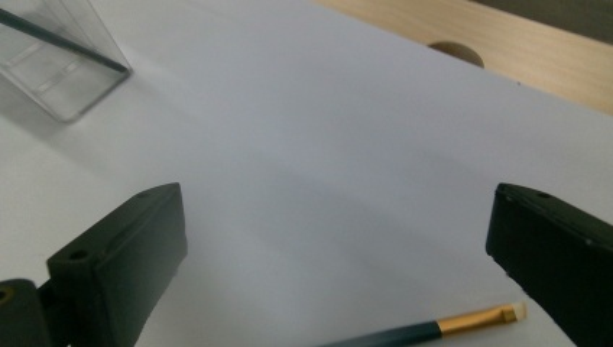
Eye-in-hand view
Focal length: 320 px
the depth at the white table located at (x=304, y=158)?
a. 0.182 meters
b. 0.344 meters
a
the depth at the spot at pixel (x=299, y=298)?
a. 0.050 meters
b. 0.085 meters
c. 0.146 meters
c
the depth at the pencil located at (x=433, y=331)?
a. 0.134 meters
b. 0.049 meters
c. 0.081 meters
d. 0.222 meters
a
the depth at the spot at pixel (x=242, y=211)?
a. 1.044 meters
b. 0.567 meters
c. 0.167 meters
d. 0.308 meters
c
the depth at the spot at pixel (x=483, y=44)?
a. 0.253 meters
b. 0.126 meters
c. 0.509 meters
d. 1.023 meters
a
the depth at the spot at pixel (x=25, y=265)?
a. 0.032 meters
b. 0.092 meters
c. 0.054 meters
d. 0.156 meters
d
